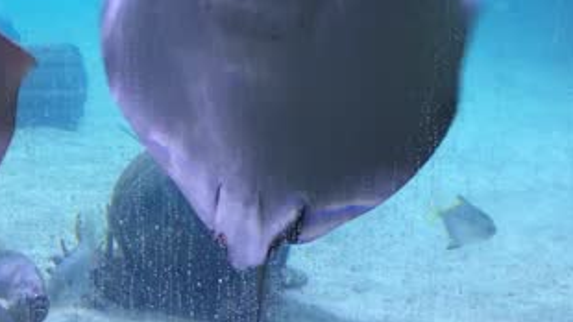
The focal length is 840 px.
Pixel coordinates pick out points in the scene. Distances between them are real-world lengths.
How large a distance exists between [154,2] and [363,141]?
2.59 ft

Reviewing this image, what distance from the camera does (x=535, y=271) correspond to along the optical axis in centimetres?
1121

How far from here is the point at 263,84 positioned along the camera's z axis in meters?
2.62

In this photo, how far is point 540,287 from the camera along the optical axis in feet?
34.4

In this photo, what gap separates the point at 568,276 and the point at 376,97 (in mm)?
8918

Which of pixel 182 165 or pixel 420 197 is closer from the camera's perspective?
pixel 182 165

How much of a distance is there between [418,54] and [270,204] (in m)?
0.64

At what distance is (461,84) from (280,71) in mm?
538

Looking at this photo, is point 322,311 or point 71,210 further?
point 71,210

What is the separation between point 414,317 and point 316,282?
1.42m

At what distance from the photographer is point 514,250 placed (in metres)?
12.2

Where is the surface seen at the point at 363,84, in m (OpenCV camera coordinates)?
(0.23, -0.24, 2.65)

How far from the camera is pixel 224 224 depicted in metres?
2.65

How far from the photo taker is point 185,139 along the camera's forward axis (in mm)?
2686

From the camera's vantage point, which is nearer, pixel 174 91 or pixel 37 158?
pixel 174 91

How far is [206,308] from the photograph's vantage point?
8025 millimetres

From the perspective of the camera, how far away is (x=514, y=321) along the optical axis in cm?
924

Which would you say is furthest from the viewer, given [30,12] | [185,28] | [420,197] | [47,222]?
[30,12]

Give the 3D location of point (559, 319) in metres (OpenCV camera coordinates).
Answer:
(2.79, 1.63, 9.30)

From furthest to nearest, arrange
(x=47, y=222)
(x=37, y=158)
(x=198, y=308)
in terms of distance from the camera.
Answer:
(x=37, y=158) > (x=47, y=222) > (x=198, y=308)

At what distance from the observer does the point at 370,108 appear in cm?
267

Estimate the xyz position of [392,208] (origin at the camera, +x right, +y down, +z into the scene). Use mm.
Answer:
(1838, 821, 15302)

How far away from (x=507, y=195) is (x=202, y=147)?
1372 centimetres
